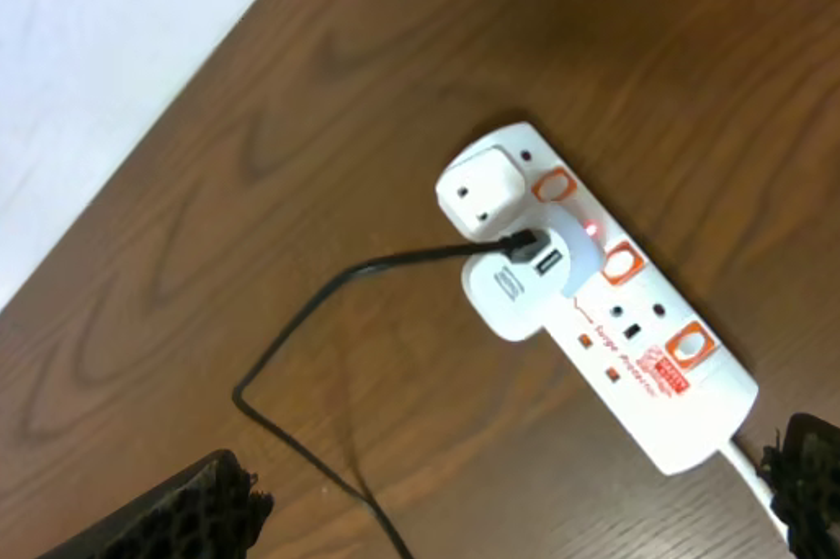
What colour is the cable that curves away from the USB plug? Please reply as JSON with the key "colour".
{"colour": "black"}

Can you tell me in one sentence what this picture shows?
A white power strip with plugs in it and a black cable attached lies on a brown wood-grain surface, with dark gripper fingers at the bottom corners.

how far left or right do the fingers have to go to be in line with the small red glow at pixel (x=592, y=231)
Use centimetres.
right: 5

